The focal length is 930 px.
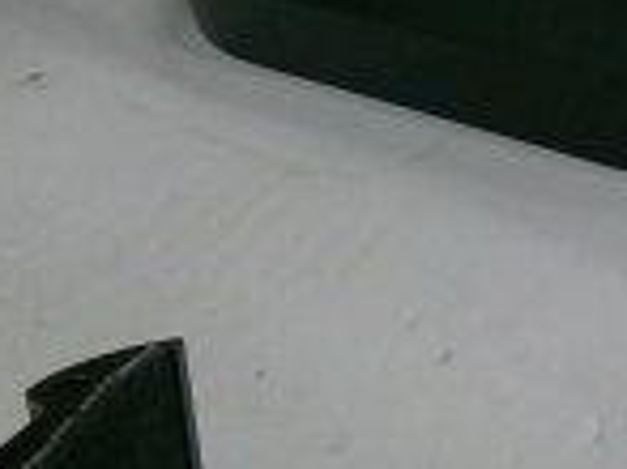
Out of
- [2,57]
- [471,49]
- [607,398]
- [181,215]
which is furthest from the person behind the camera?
[2,57]

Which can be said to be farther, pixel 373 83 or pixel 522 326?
pixel 373 83

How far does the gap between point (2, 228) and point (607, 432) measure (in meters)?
0.196

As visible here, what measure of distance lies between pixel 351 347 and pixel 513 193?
66 millimetres

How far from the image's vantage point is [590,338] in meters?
0.202

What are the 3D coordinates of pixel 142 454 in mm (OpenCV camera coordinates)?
(-15, 19, 86)

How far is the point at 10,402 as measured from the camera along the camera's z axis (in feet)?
0.787

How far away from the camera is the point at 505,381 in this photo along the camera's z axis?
0.656 ft

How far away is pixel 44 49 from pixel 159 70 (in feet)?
0.193

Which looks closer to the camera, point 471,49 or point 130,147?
point 471,49

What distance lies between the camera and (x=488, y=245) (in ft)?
0.778

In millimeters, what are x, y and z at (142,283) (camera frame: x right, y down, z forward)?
(-43, 14, 263)

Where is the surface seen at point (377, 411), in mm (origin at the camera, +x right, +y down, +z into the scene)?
(14, 39, 203)

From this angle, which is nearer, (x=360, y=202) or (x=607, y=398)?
(x=607, y=398)

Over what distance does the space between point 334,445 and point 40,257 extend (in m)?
0.122

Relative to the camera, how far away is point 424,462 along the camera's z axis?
0.189 meters

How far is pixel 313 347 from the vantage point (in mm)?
225

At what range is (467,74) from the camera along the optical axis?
10.57 inches

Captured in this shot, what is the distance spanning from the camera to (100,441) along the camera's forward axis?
8.0cm

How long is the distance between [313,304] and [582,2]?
162 millimetres

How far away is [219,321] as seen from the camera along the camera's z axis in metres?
0.242

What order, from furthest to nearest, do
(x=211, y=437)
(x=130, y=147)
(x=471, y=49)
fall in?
(x=130, y=147), (x=471, y=49), (x=211, y=437)

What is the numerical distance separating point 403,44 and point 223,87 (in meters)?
0.079
